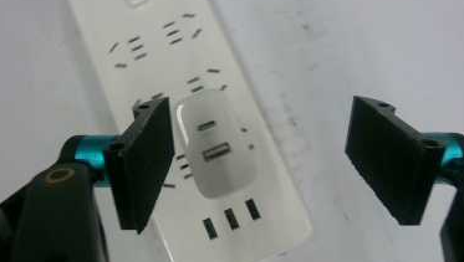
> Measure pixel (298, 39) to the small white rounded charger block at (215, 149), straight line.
Roughly 10.9cm
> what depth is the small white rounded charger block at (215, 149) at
Roughly 16.9cm
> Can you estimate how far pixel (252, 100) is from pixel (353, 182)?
Roughly 9.6cm
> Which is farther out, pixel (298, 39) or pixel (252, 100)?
Pixel (298, 39)
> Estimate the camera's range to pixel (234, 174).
Roughly 16.6cm
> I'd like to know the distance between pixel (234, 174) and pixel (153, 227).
Roughly 7.6cm
